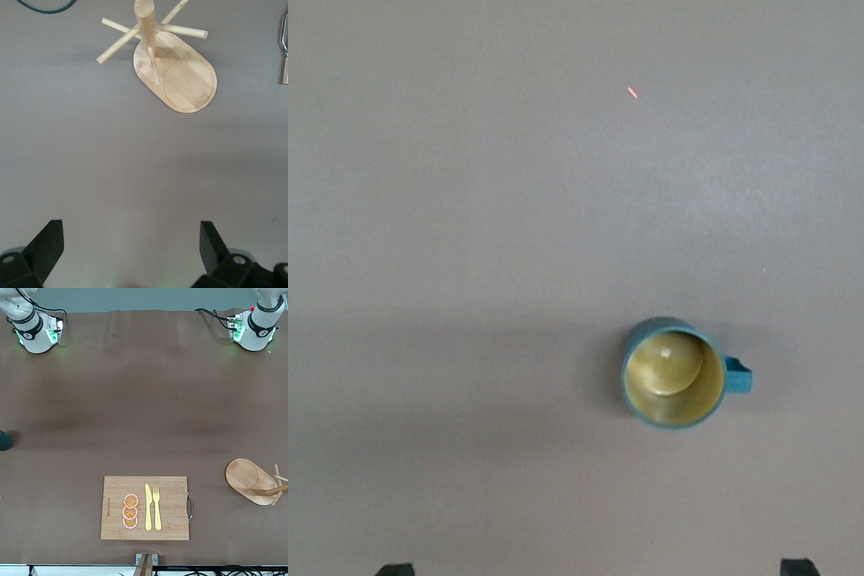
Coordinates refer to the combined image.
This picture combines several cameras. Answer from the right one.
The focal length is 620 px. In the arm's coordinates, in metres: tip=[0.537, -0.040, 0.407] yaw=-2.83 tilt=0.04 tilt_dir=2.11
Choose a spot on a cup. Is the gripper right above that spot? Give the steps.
Cup: at (673, 377)
Where the gripper would land: (620, 345)
Gap right in the image ≈ 0.049 m
Gap up in the image ≈ -0.030 m
Image right, in the arm's axes = (cos(yaw), sin(yaw)) = (cos(-2.83), sin(-2.83)) = (-0.952, -0.307)
Image up, in the arm's axes = (-sin(yaw), cos(yaw)) = (0.307, -0.952)
Move = gap right · image right + gap up · image up = 0.049 · (-0.952, -0.307) + (-0.030) · (0.307, -0.952) = (-0.056, 0.014) m
New position = tip + move = (0.537, -0.040) + (-0.056, 0.014) = (0.481, -0.026) m
Distance to move = √((-0.056)² + 0.014²) = 0.058 m
Lined up (within 0.02 m)? 0.058 ≥ 0.02, so no
